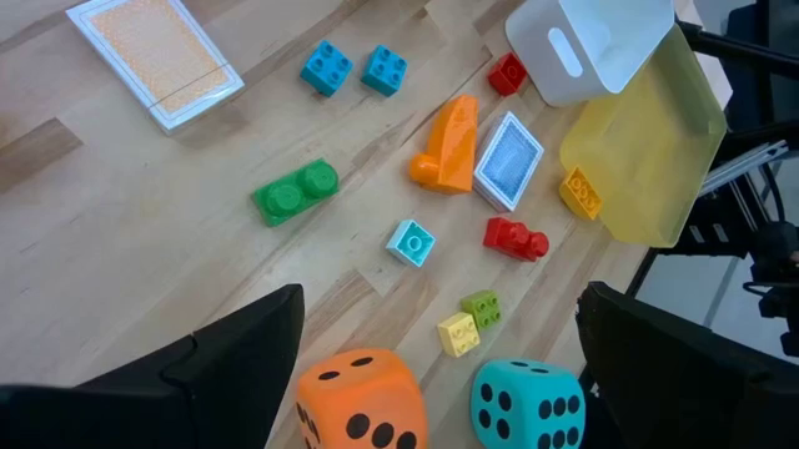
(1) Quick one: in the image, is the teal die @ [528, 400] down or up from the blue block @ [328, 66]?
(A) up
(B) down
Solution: (B) down
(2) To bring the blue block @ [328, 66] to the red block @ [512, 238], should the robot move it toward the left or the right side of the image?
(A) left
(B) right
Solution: (B) right
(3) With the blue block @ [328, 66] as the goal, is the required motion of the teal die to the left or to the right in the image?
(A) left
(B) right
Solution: (A) left
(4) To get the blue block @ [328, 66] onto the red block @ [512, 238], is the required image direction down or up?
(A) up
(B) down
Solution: (B) down
